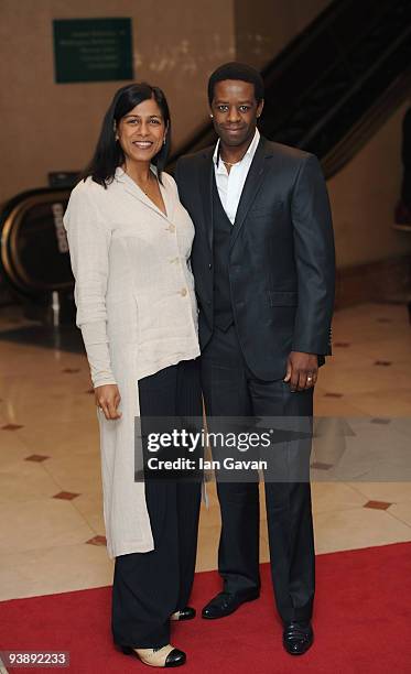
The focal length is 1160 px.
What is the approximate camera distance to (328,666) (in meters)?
3.68

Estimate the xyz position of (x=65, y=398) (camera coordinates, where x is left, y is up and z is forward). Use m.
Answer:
(0.91, -0.40, 7.52)

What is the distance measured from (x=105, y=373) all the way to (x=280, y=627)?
113 cm

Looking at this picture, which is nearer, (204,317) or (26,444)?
(204,317)

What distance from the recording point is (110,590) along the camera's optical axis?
4.40m

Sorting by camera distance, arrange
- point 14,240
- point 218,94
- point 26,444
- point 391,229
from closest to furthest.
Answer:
point 218,94 → point 26,444 → point 14,240 → point 391,229

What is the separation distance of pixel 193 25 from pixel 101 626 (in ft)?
31.9

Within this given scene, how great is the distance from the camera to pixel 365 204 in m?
10.8

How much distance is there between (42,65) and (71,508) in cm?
777

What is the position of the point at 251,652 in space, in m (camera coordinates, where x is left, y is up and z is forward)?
(-0.15, -1.04, 3.80)

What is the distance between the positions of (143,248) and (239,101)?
1.80ft

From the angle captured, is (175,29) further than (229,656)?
Yes

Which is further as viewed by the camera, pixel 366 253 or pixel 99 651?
pixel 366 253

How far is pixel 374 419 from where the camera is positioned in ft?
22.2

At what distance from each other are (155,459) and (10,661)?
2.64 ft

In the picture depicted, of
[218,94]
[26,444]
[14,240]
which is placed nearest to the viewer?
[218,94]

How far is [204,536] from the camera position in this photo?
196 inches

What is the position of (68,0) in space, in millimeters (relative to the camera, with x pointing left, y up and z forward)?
(1433, 3531, 12133)

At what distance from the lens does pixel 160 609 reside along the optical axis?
3.79m

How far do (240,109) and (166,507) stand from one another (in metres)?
1.30

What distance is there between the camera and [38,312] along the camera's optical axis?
10359 millimetres

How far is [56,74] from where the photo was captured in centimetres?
1225

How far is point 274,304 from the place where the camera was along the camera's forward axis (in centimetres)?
378
